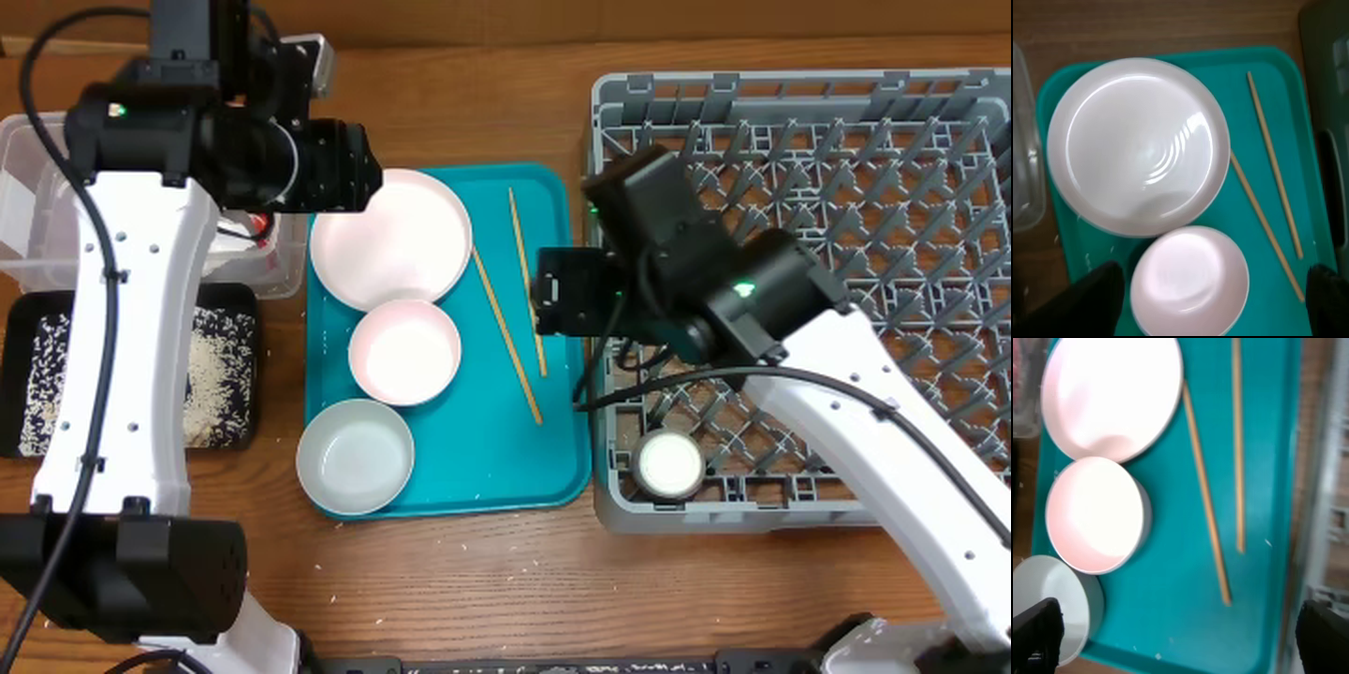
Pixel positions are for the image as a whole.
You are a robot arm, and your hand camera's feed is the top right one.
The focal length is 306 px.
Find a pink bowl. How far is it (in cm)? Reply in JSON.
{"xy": [1189, 282], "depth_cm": 34.4}
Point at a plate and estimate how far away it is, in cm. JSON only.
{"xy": [1139, 144], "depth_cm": 33.4}
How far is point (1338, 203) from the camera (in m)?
0.383
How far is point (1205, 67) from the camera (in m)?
0.363
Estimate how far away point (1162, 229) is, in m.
0.327
